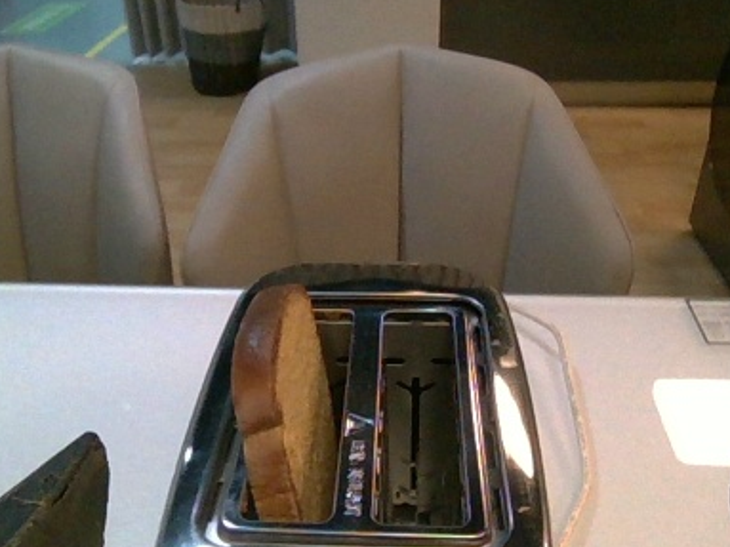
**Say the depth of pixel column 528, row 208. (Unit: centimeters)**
87.5 centimeters

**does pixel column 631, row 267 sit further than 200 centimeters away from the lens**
No

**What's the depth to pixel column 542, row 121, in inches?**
34.2 inches

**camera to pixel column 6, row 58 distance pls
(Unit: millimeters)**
954 millimeters

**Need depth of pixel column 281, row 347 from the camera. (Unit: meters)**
0.316 meters

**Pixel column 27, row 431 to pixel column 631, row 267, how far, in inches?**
24.1 inches

